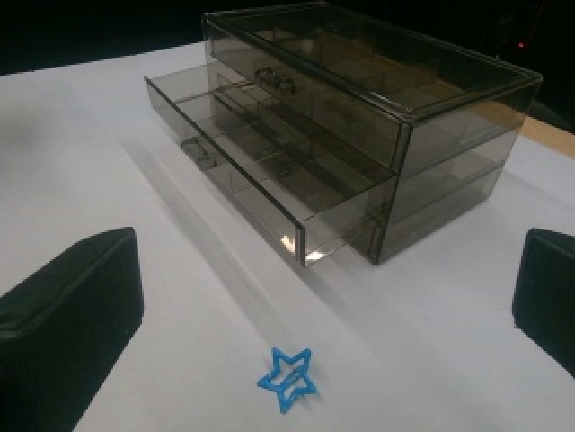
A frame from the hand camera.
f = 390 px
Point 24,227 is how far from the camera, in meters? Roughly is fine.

The camera is 0.28 m from point 24,227.

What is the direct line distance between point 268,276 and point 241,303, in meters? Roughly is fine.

It's about 0.03 m.

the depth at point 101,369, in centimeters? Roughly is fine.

Estimated at 7 cm.

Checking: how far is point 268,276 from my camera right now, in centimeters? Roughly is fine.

25 cm from the camera.

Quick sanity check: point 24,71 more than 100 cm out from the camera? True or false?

False

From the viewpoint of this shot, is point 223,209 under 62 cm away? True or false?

True

